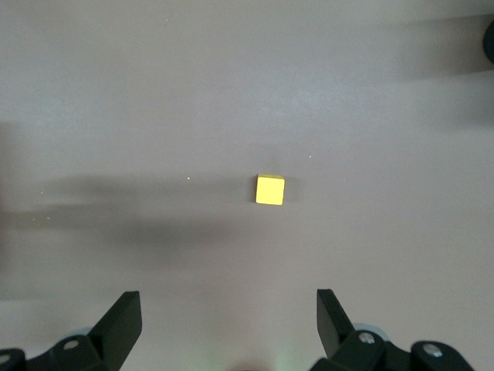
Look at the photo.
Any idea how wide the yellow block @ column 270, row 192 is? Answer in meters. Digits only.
0.049
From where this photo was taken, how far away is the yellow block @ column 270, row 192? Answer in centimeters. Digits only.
56.2
